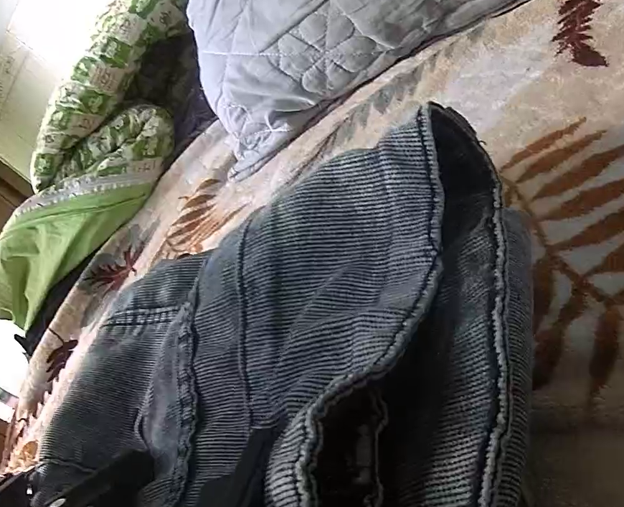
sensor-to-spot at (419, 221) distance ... 11.3 cm
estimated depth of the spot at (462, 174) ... 12.0 cm
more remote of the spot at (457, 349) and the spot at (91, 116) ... The spot at (91, 116)
